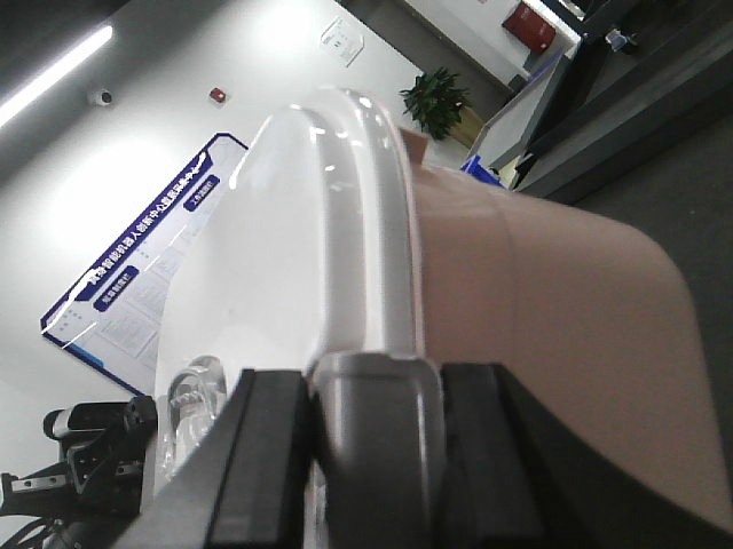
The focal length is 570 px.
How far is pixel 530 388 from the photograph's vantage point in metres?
0.151

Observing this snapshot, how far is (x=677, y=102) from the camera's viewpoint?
77.3 centimetres

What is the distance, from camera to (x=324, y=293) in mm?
125

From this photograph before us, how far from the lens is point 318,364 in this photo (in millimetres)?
107

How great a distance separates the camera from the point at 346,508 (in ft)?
0.291

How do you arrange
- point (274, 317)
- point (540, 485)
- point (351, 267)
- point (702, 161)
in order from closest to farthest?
point (540, 485)
point (351, 267)
point (274, 317)
point (702, 161)

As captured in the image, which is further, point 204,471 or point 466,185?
point 466,185

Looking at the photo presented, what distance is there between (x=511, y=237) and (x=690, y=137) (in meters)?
0.734

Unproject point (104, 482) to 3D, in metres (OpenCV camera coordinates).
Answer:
(-0.168, 0.146, 0.371)

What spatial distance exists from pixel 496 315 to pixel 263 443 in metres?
0.078

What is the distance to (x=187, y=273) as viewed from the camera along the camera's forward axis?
26.7 cm

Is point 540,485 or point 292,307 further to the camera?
point 292,307

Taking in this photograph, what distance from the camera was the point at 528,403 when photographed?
94mm

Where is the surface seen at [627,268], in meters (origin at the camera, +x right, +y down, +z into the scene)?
(0.081, 0.004, 0.178)

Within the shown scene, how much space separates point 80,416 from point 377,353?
39.4 cm

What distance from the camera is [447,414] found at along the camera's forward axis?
9.6 centimetres

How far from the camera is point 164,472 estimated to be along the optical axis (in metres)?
0.278

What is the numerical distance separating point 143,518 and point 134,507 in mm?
374

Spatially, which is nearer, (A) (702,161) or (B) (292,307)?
(B) (292,307)

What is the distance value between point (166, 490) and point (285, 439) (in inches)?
0.70

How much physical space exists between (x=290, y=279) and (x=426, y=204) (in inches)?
1.58

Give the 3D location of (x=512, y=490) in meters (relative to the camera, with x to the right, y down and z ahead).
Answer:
(0.020, 0.031, 0.076)

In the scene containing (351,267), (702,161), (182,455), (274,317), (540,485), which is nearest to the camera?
(540,485)
